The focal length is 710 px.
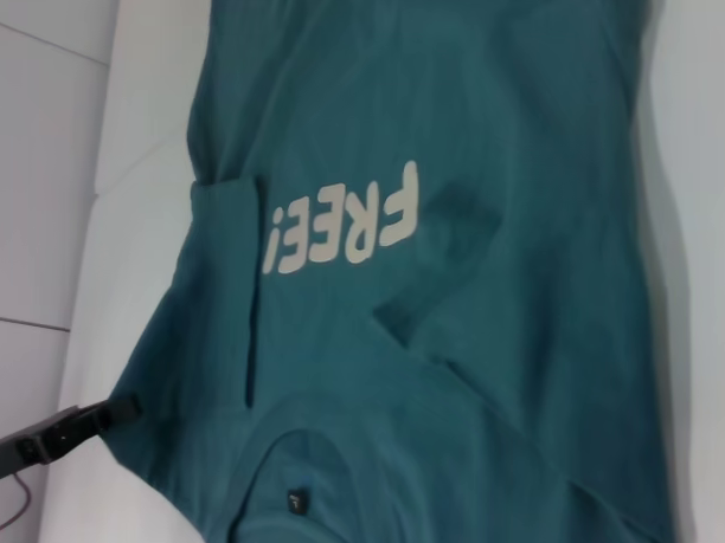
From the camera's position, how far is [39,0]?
3.543 ft

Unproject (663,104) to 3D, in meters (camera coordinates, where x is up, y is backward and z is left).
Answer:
(0.068, -0.291, -0.122)

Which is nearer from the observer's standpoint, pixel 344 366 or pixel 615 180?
pixel 615 180

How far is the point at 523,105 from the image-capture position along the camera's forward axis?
334 mm

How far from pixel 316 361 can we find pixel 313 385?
0.015 m

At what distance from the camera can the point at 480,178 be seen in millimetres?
364

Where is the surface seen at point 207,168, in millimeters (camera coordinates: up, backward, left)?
(94, -656, 140)

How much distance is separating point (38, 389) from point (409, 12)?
2.501 ft

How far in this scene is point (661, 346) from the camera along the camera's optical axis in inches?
10.67

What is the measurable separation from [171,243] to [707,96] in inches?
22.47

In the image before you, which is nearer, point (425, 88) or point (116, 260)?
point (425, 88)

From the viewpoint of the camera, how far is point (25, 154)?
102.2 centimetres

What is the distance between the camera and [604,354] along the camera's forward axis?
27.6 cm

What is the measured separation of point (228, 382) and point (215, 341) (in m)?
0.046

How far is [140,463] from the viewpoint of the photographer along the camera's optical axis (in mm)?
623

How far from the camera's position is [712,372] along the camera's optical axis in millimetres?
254

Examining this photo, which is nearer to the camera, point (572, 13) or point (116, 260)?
point (572, 13)

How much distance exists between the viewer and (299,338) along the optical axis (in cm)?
48.3

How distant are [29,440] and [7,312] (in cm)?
49.1

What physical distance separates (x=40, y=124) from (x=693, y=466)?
1018 mm

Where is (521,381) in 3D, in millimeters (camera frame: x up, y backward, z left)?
(-46, -297, -66)

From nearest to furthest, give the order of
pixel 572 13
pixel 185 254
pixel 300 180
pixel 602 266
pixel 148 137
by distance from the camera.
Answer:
pixel 602 266 → pixel 572 13 → pixel 300 180 → pixel 185 254 → pixel 148 137

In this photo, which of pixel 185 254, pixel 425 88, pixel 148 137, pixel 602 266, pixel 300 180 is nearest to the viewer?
pixel 602 266
